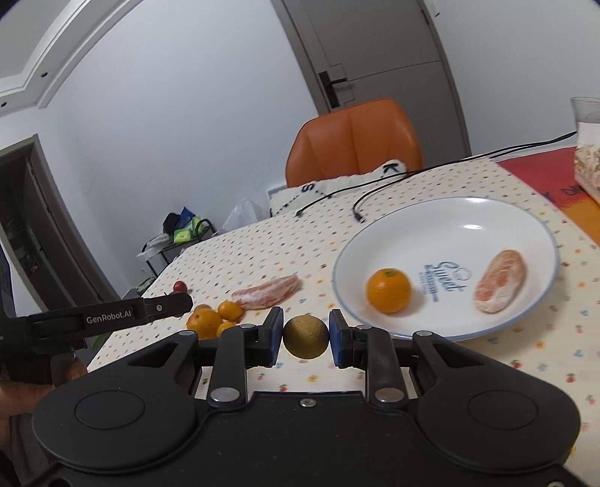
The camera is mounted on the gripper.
[request] Sorting items by how far they are from the camera, closest first, does the orange at (388, 286) come after the round olive-green fruit at (305, 333)?
A: yes
B: no
[reply] A
[request] Rebuilding this photo as paper cutout layers, should the round olive-green fruit at (305, 333) be placed behind the orange at (388, 286)?
A: no
B: yes
[reply] A
